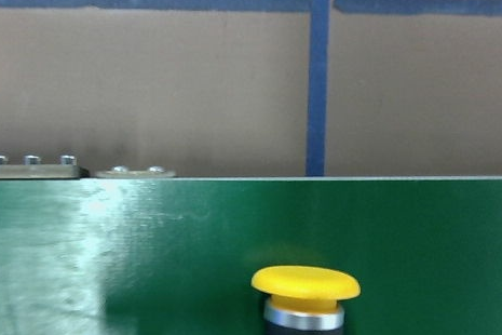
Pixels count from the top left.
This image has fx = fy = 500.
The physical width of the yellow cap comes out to 19 mm.
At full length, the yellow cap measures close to 43 mm.
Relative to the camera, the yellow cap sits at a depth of 196 mm.
